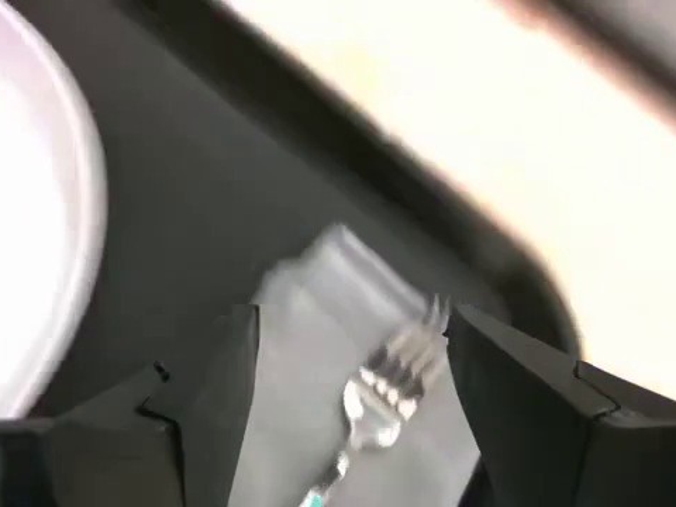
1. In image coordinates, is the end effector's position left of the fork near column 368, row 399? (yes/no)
yes
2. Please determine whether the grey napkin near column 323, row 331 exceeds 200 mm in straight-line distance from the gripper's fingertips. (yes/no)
no
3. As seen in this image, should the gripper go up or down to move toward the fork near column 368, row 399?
down
